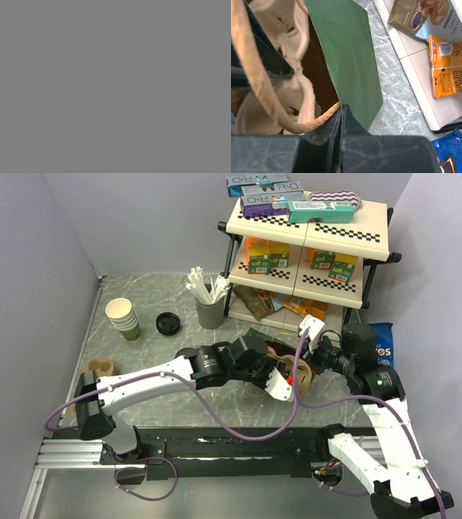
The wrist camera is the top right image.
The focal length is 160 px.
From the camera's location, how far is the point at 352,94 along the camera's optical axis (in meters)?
0.170

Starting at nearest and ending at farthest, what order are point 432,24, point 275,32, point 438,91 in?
point 275,32
point 438,91
point 432,24

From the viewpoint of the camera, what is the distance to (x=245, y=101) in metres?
0.168

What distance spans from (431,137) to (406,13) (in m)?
0.367

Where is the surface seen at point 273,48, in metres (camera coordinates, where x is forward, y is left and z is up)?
(0.141, 0.065, 0.034)

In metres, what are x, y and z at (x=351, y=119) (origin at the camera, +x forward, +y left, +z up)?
(0.103, -0.003, -0.022)

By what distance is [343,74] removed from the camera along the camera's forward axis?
0.520 feet

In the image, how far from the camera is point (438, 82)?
16.22 inches

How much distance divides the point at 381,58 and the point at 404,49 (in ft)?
0.233

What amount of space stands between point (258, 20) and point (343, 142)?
21.0cm

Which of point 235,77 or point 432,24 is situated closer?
point 235,77

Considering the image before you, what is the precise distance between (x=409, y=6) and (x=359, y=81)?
14.06 inches

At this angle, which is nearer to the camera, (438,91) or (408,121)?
(438,91)

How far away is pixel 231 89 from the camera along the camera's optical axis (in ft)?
0.443

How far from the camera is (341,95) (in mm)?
145

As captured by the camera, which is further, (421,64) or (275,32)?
(421,64)

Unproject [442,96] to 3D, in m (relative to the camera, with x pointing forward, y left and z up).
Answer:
(0.412, -0.256, -0.027)

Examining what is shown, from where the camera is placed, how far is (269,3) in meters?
0.185

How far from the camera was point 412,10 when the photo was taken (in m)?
0.430

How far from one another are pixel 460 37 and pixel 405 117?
30.0cm

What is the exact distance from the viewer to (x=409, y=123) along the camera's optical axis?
44.9 centimetres

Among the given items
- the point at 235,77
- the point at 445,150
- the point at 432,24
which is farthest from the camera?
the point at 432,24

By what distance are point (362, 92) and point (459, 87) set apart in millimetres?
360
